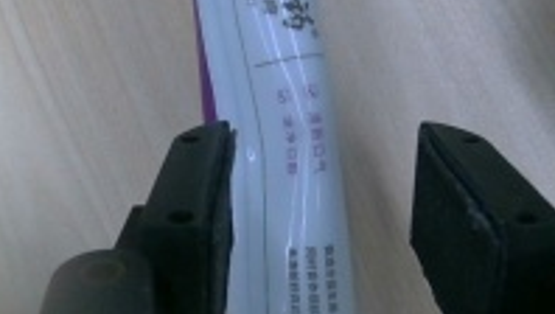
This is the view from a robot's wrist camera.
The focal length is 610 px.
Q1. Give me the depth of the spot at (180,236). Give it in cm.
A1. Approx. 7.3 cm

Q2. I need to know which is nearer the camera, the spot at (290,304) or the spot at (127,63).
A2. The spot at (290,304)

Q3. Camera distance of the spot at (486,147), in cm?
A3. Approx. 9.2 cm

